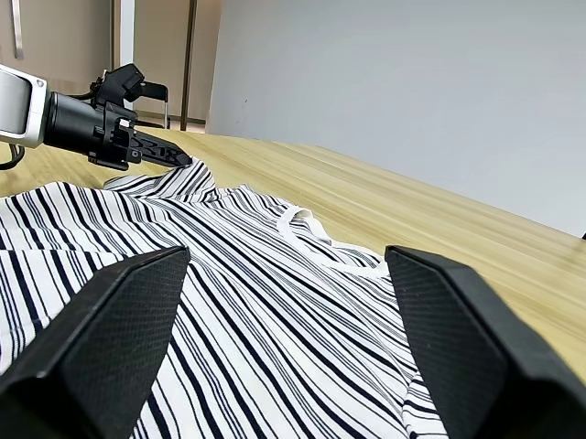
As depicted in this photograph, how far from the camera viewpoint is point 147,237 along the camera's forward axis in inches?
10.37

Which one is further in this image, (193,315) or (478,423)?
(193,315)

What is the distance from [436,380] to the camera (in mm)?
71

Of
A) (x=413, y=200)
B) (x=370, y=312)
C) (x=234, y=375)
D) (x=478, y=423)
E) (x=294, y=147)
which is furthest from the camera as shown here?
(x=294, y=147)

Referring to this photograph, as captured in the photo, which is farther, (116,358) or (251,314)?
(251,314)

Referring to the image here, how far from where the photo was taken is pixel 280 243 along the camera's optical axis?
0.960ft

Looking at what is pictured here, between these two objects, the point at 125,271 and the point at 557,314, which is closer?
the point at 125,271

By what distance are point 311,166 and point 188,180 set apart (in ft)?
1.255

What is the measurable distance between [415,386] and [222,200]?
30.3 centimetres

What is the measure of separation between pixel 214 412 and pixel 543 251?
572 mm

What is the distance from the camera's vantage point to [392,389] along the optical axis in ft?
0.549

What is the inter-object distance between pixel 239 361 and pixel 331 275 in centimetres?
12.1

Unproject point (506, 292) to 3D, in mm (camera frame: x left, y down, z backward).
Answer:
(-238, 62, -308)

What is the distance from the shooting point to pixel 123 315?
6.5cm

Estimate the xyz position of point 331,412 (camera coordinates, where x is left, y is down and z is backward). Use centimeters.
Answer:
(-2.2, 9.5, -15.0)

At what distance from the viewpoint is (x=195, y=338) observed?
0.173 metres

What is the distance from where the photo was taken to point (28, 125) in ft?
0.748

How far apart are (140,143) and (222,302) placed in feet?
0.693

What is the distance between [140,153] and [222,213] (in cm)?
10.9

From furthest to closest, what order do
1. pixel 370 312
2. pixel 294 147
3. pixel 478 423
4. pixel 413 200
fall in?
pixel 294 147 > pixel 413 200 > pixel 370 312 > pixel 478 423

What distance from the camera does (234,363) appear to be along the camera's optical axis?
16.4 centimetres

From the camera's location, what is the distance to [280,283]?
23.2 centimetres

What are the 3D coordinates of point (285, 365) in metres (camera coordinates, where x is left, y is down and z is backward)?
(0.004, 0.078, -0.169)
